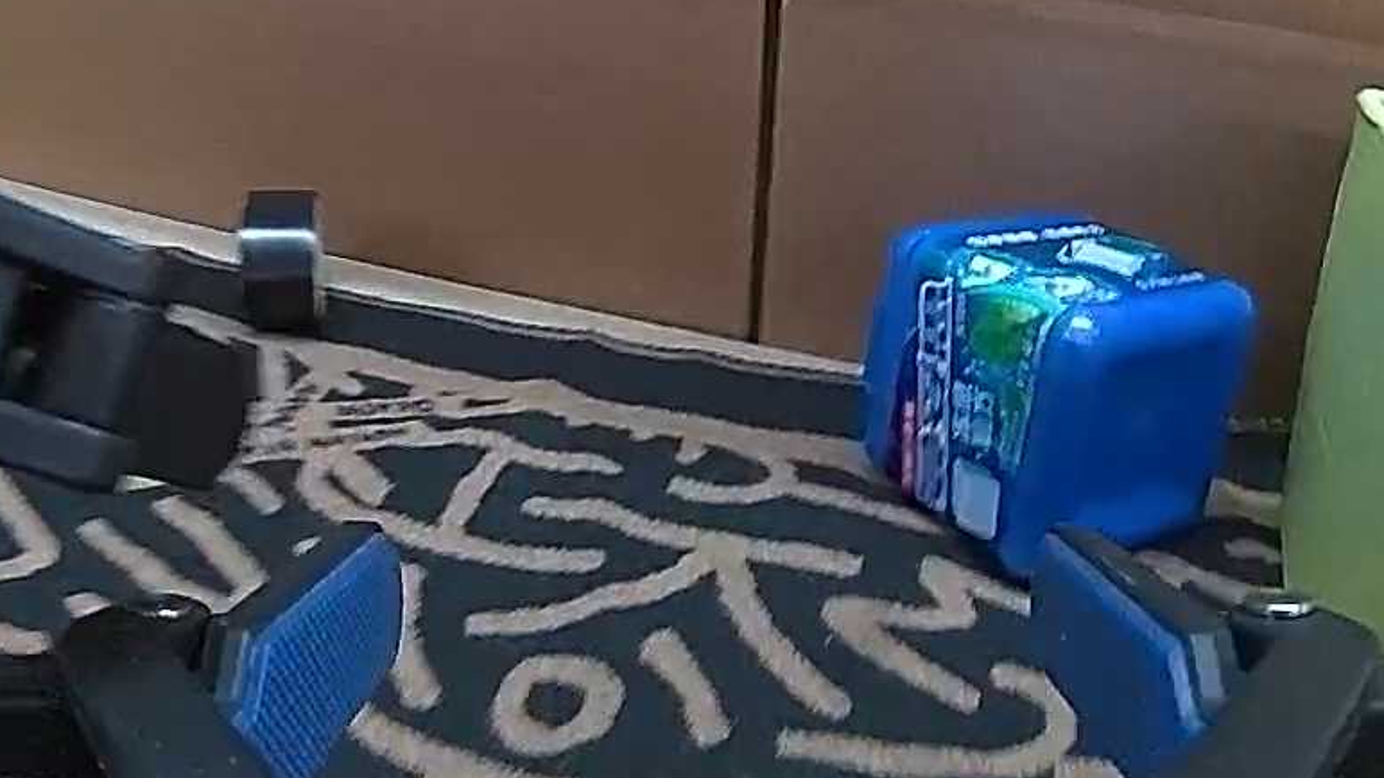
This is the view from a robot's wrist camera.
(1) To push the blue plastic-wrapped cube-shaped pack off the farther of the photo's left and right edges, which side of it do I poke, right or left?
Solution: right
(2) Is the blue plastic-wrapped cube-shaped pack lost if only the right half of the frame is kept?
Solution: no
